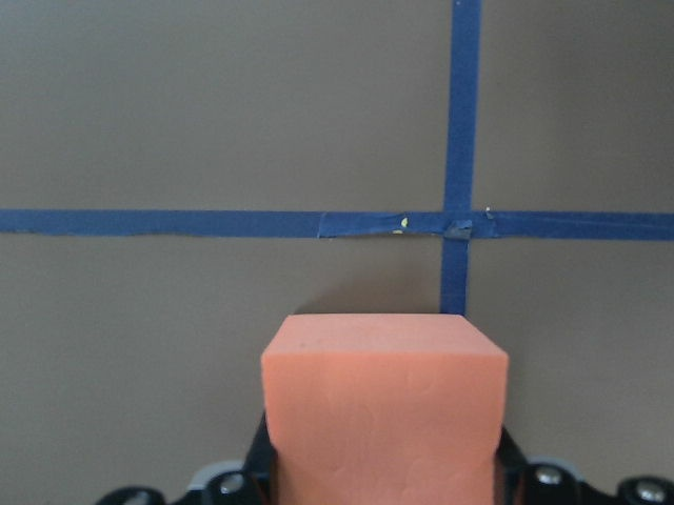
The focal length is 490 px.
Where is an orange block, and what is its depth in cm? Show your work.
Pixel: (384, 404)
Edge pixels: (266, 409), (503, 409)
Apparent span = 503 - 266 = 237 px
Physical span ~ 6.3 cm
Distance from the camera = focal length * physical span / apparent span = 490 * 6.3 / 237 = 13.0 cm
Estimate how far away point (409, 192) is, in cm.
18.1
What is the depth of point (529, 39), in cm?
17.6
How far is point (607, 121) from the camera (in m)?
0.176
